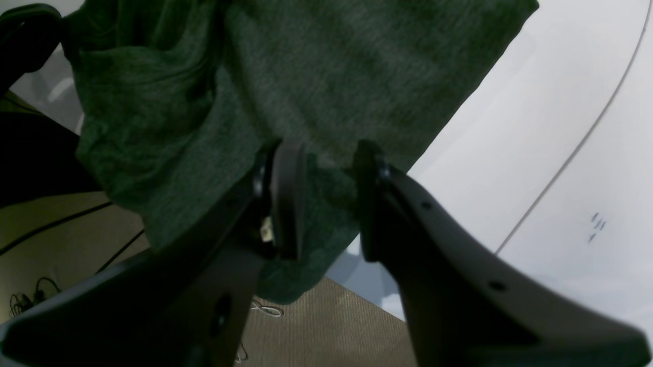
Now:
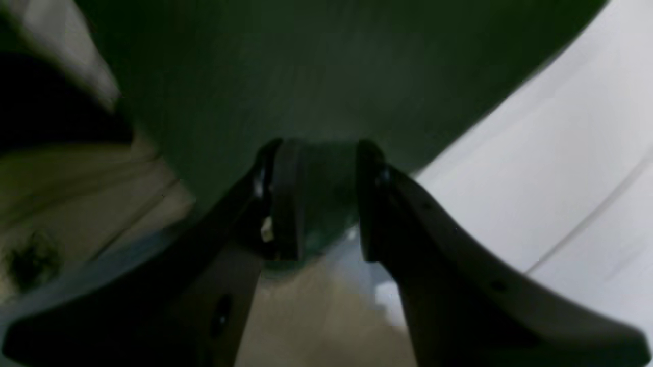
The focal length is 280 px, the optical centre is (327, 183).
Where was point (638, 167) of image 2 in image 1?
[566, 151]
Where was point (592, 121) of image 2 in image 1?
[516, 114]
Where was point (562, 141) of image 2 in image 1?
[494, 135]
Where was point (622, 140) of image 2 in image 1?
[546, 128]
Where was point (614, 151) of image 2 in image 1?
[541, 138]
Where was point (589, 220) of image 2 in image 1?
[533, 205]
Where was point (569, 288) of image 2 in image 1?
[529, 273]
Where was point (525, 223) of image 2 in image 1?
[476, 215]
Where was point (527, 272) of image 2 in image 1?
hidden
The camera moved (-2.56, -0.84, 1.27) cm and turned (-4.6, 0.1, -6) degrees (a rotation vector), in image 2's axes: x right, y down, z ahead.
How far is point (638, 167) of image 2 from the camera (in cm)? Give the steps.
In image 1: (566, 151)
Lens distortion: too large to triangulate
Depth by eye: about 14.4 cm
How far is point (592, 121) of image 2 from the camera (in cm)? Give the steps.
In image 1: (516, 114)
Lens distortion: small
With the camera's turn undone = (516, 114) rotated by (4.6, -0.1, 6) degrees = (527, 111)
Shift in x = 527 - 592 = -65 px
Pixels from centre = 527 - 327 = 200 px
Depth = (focal length * move right - pixels from centre * move ahead) / shift = (280 * (-2.56) - 200 * 1.27) / (-65) = (-716.8 - 254) / (-65) = -970.8 / (-65) = 14.9 cm
